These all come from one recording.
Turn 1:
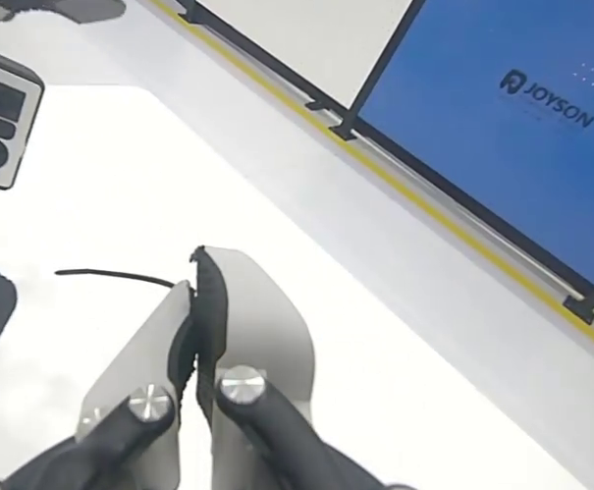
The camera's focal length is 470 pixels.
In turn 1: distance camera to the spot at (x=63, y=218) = 0.4 m
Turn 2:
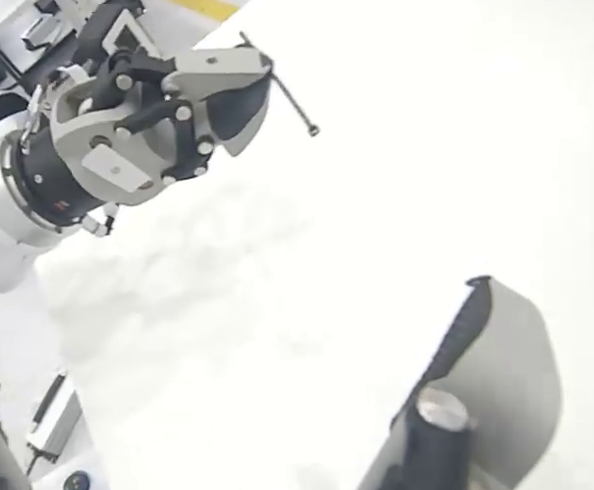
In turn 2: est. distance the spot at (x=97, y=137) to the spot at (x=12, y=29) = 3.4 m
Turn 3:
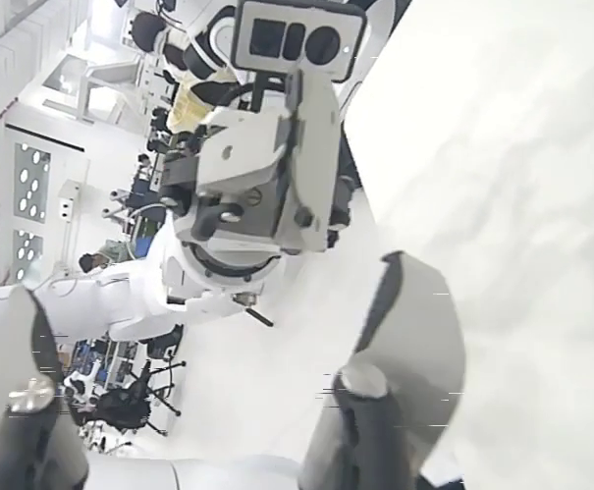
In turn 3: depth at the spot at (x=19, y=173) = 5.0 m
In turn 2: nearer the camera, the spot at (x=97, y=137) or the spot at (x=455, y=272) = The spot at (x=97, y=137)
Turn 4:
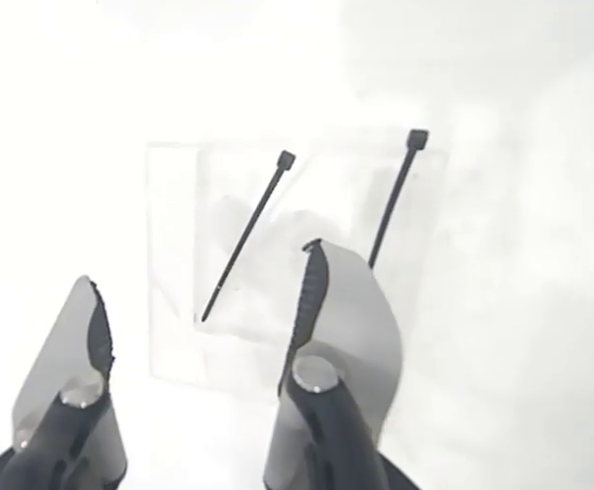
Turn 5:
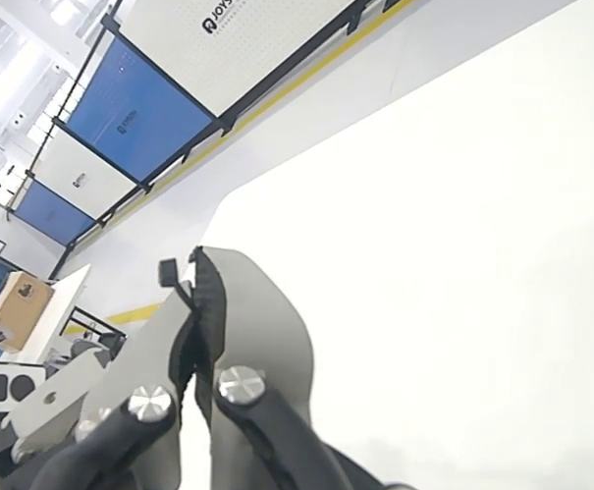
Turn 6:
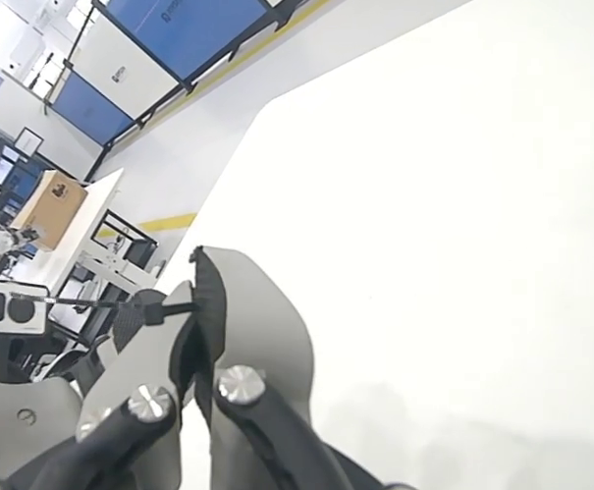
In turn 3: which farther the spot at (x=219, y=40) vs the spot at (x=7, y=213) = The spot at (x=7, y=213)
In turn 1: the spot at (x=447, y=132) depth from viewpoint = 2.4 m
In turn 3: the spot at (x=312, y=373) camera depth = 2.0 m
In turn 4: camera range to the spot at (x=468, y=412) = 0.2 m
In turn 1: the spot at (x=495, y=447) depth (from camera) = 0.4 m
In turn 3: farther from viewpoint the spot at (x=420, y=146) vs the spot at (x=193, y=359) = The spot at (x=193, y=359)
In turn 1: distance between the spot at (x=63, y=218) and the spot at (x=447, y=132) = 2.2 m
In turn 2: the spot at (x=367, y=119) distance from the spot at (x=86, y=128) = 0.3 m
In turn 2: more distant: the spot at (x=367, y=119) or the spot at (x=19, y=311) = The spot at (x=19, y=311)
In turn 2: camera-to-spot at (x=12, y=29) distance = 2.7 m
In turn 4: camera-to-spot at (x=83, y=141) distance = 0.2 m
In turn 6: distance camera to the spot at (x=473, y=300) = 0.3 m
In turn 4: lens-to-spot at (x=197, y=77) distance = 0.2 m
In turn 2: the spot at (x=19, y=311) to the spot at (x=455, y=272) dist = 1.6 m
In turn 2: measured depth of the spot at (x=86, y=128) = 0.2 m
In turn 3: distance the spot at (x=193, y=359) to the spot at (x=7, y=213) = 3.3 m
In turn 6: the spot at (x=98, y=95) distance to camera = 4.6 m
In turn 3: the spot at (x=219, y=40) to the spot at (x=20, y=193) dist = 4.6 m
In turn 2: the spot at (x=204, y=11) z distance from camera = 2.1 m
